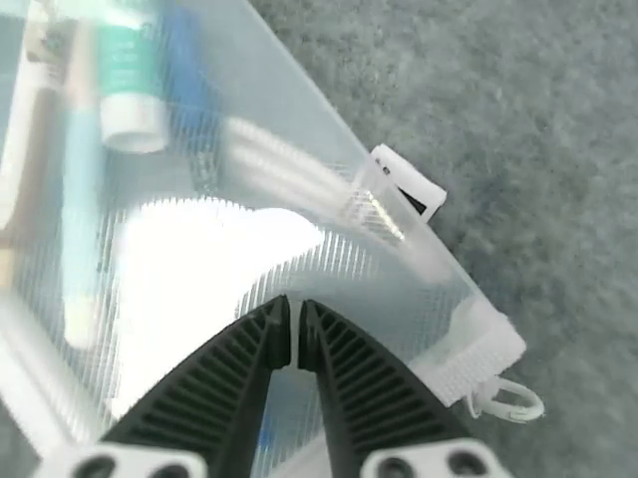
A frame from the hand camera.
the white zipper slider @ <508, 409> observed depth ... 15.3 cm
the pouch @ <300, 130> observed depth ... 15.2 cm
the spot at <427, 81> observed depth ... 17.1 cm
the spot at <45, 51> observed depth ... 14.9 cm
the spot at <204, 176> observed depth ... 14.7 cm
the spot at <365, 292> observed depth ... 14.4 cm
